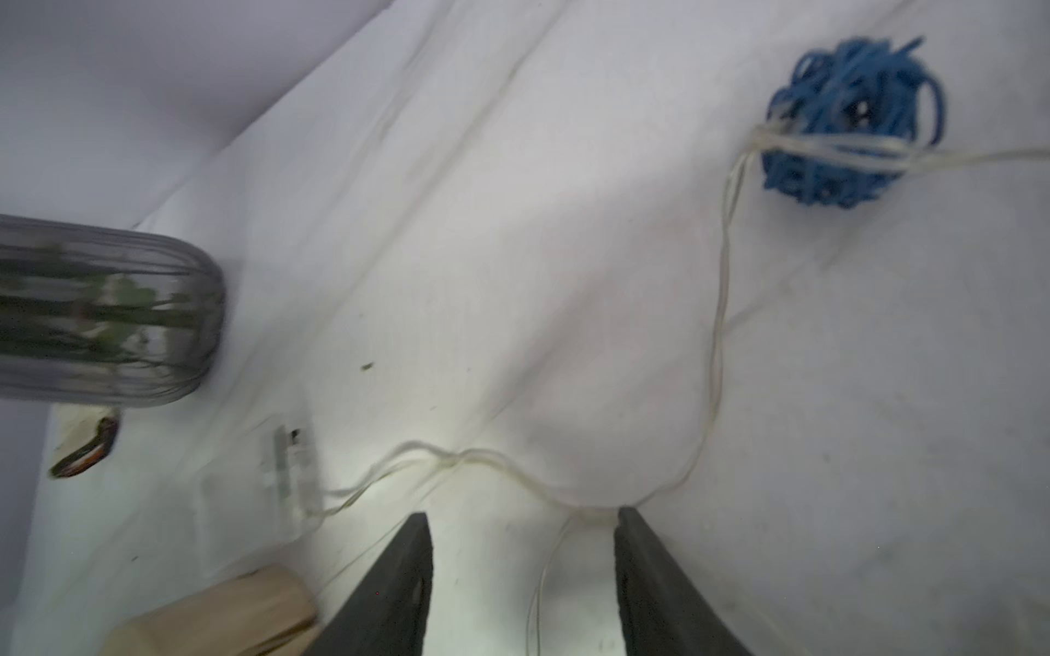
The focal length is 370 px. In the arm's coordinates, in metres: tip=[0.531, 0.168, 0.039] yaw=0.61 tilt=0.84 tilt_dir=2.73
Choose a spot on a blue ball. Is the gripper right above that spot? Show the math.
Blue ball: at (855, 87)
Where the gripper would land: (555, 513)
Error right in the image ~ 0.080 m
Error up in the image ~ 0.094 m
Image right, in the arm's axes = (cos(yaw), sin(yaw)) = (cos(0.61), sin(0.61)) = (0.820, 0.573)
Image up, in the arm's axes = (-sin(yaw), cos(yaw)) = (-0.573, 0.820)
Move = error right * image right + error up * image up = 0.080 * (0.820, 0.573) + 0.094 * (-0.573, 0.820) = (0.012, 0.123) m
Goal = tip + move = (0.531, 0.168) + (0.012, 0.123) = (0.543, 0.291) m
Distance to move = sqrt(0.012**2 + 0.123**2) = 0.124 m
Lined up (within 0.02 m)? 0.124 >= 0.02, so no
